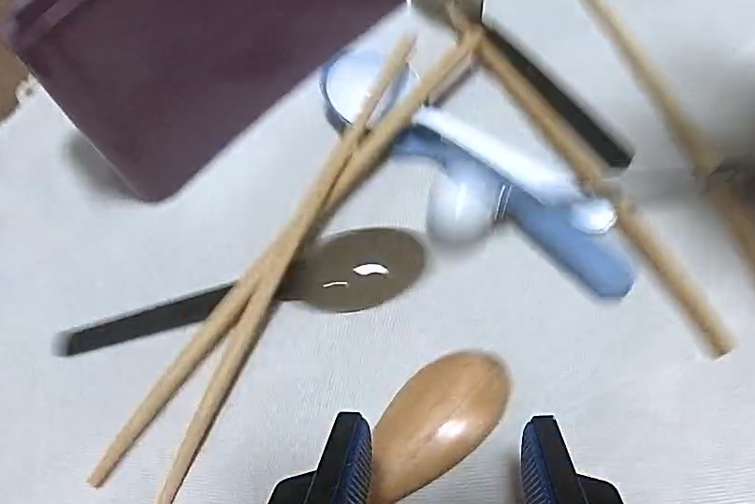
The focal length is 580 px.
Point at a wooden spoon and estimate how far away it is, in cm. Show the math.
Position in the image: (438, 419)
Endpoints: (397, 392), (456, 463)
Apparent span = sqrt((456 - 397)**2 + (463 - 392)**2) = 92 px
Physical span ~ 2.7 cm
Distance = focal length * physical span / apparent span = 580 * 2.7 / 92 = 17.0 cm
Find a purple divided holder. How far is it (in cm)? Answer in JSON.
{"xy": [178, 30], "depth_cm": 20.4}
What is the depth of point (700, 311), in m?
0.169
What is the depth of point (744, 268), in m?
0.175
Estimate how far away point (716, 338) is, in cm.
16.4
